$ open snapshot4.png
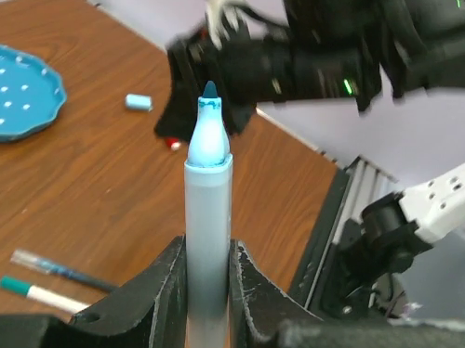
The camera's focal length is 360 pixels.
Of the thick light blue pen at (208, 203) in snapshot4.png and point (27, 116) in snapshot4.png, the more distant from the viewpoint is point (27, 116) in snapshot4.png.
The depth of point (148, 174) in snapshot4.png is 21.3 inches.
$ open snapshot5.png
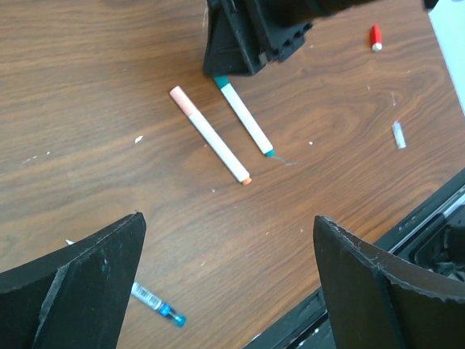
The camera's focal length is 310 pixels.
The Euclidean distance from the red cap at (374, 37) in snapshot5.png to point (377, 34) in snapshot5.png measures 0.3 inches.
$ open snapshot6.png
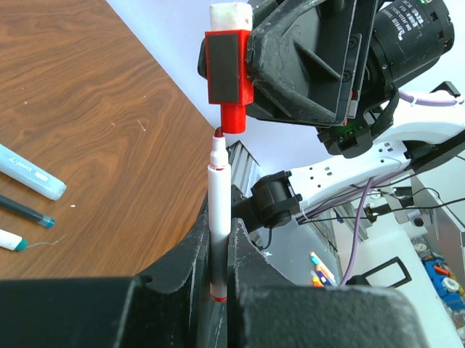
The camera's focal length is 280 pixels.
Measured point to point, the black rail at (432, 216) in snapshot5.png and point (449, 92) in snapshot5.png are 10.6 inches apart.
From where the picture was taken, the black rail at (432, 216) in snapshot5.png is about 20.0 inches away.
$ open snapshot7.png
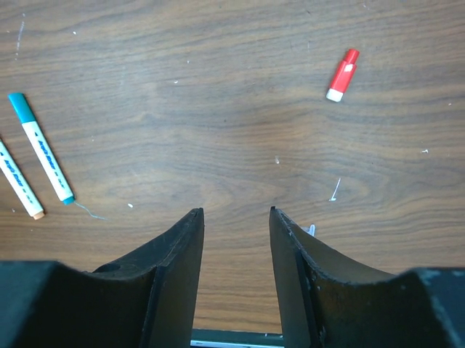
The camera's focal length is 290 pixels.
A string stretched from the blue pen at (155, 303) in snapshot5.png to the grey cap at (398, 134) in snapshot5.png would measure 17.0 inches.
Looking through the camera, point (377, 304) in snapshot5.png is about 3.1 inches away.
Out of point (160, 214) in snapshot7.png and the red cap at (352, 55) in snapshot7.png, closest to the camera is the red cap at (352, 55) in snapshot7.png.
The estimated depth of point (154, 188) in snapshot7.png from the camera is 11.7 inches.
